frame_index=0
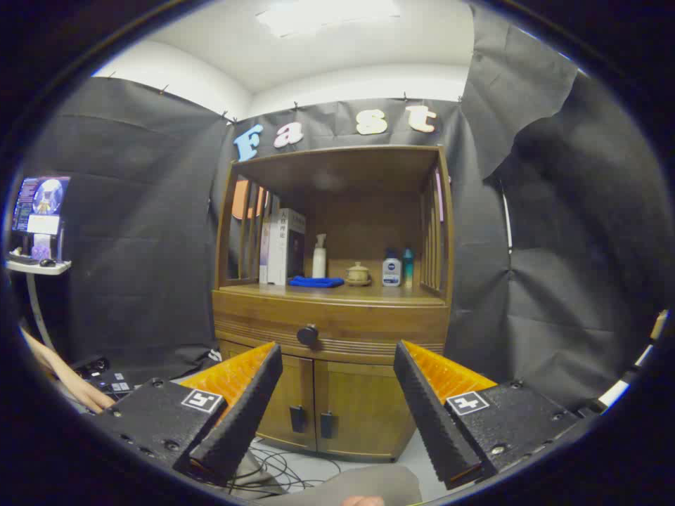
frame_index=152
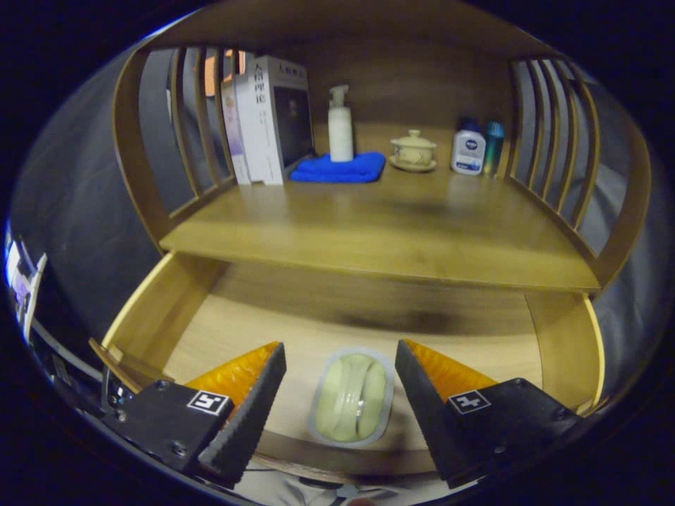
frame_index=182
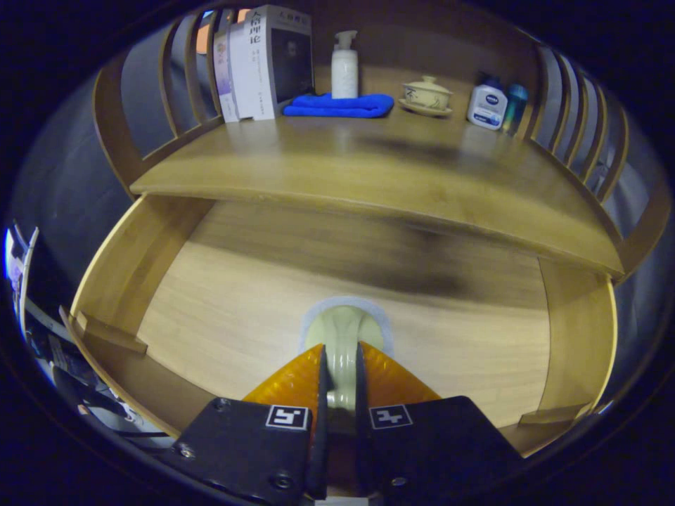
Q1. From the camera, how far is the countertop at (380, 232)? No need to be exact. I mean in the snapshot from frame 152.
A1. The depth is 21 cm.

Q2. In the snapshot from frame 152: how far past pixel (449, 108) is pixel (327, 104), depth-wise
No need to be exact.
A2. I'd say 6 cm.

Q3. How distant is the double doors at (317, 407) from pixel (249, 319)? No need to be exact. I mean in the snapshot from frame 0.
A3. Estimated: 30 cm.

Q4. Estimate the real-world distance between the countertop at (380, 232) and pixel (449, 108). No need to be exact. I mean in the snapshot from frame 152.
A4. It's about 38 cm.

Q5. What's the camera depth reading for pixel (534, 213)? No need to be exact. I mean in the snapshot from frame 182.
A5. 12 cm, roughly.

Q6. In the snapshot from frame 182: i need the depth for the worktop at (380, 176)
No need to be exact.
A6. Approximately 14 cm.

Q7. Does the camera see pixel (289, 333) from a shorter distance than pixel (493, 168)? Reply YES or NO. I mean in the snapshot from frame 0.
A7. YES

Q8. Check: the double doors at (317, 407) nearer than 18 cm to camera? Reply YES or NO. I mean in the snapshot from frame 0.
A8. NO

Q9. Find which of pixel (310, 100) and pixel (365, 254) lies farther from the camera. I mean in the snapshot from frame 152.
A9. pixel (310, 100)

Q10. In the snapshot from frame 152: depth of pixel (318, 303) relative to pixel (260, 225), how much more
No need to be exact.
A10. Close to 5 cm.

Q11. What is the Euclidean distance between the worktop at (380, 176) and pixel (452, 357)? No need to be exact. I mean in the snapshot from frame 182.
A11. Approximately 18 cm.

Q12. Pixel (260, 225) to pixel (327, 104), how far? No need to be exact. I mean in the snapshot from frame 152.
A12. approx 36 cm

